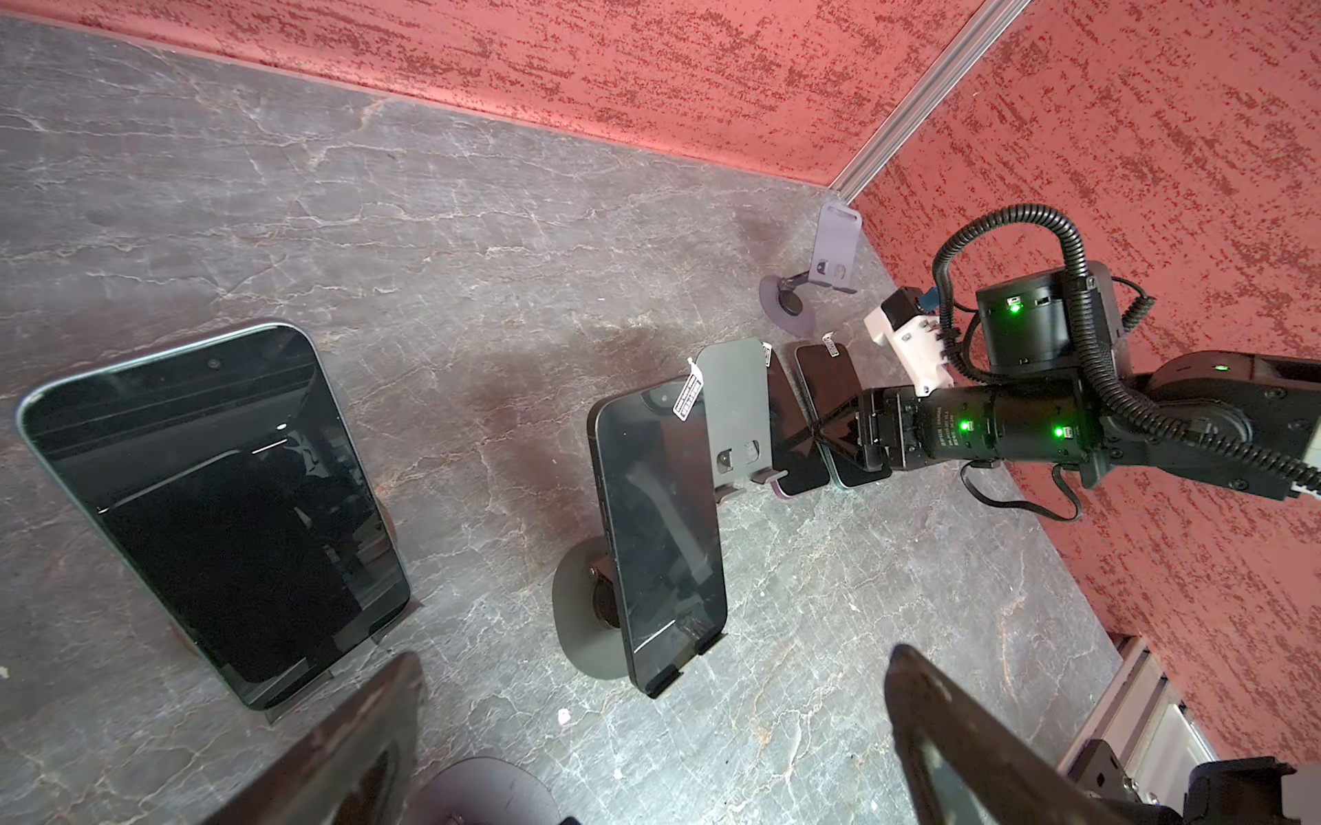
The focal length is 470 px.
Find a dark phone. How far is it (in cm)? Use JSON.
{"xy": [195, 442], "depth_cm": 15.1}
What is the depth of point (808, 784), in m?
0.312
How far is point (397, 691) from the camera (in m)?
0.085
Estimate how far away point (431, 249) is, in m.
0.367
